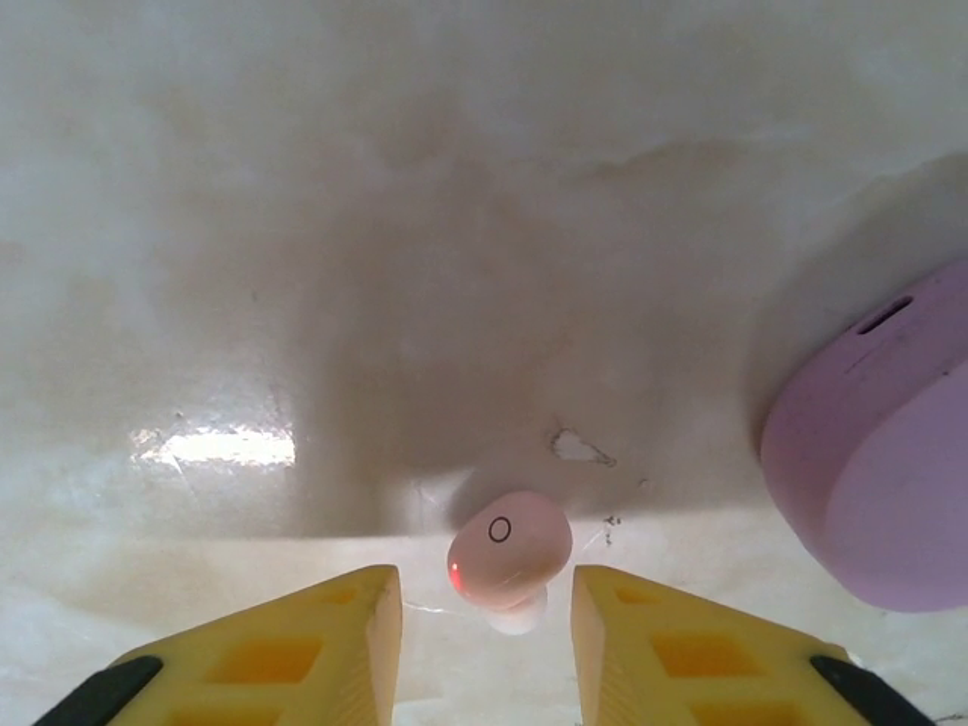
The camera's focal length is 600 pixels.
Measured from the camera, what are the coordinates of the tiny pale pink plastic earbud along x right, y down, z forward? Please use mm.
4, 29, 95
